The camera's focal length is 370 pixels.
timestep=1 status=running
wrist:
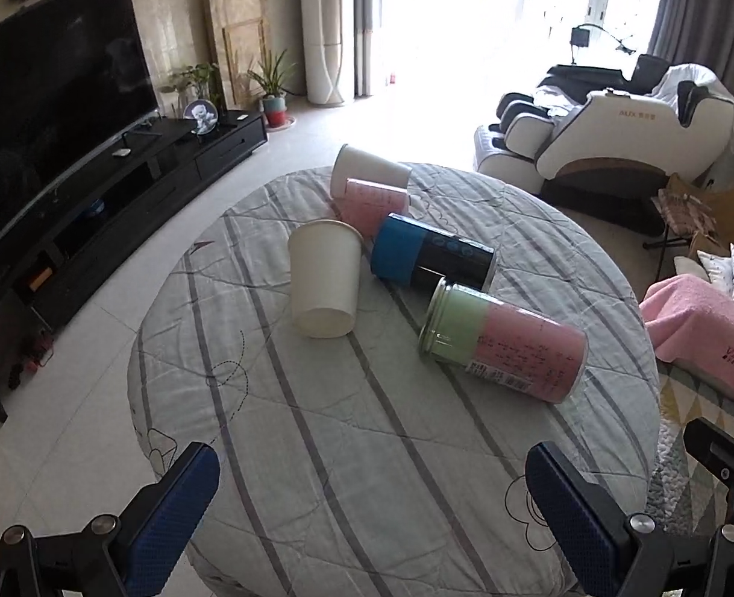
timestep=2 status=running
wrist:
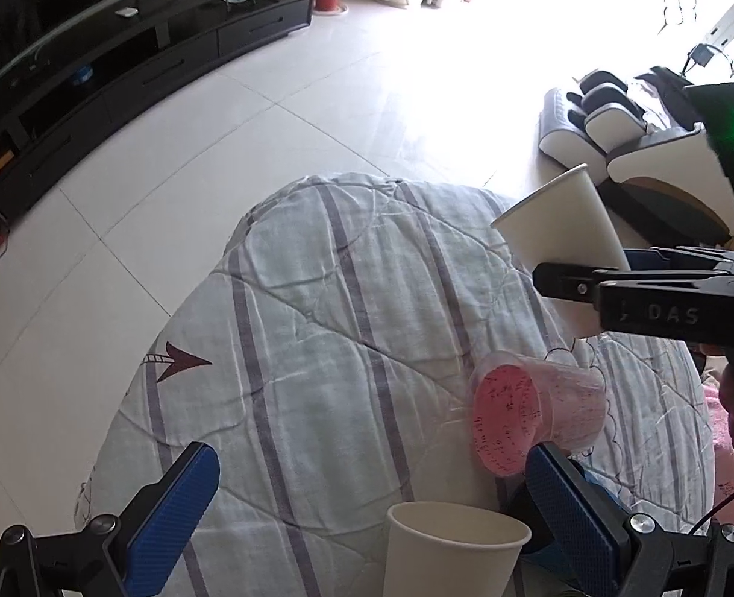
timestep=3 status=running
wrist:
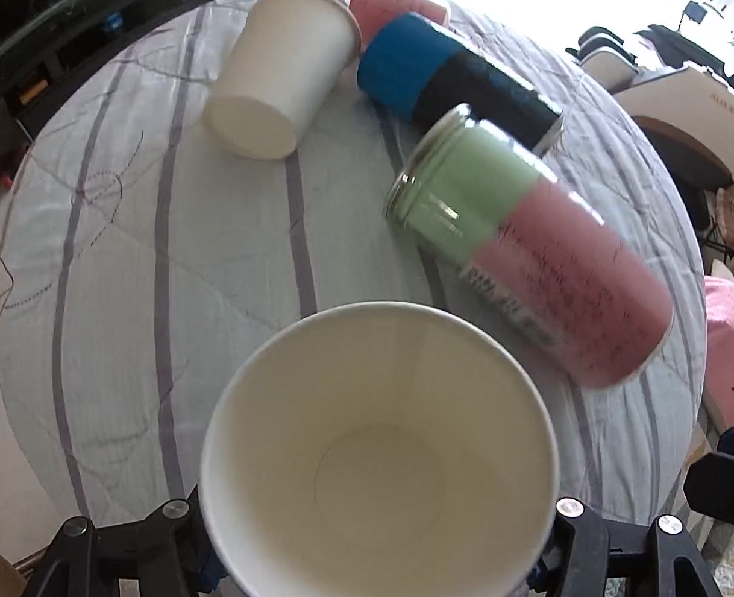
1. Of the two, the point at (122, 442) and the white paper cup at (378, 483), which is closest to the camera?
white paper cup at (378, 483)
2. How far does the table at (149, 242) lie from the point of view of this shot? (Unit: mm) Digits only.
161
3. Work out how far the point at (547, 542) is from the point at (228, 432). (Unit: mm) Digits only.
75
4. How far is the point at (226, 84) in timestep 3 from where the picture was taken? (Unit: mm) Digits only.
145
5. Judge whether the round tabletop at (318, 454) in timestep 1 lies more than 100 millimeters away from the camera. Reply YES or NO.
YES
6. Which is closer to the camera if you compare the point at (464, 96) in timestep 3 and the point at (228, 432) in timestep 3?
point at (228, 432) in timestep 3
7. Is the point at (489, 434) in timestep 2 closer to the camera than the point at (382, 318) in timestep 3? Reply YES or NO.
NO
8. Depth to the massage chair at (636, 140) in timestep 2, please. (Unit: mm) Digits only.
1087
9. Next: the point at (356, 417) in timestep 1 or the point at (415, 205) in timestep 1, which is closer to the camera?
point at (356, 417) in timestep 1
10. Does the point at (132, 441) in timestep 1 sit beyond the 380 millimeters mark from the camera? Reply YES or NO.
YES
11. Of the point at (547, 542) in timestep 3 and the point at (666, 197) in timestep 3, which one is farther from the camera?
point at (666, 197) in timestep 3
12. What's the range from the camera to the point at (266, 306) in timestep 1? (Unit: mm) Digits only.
350
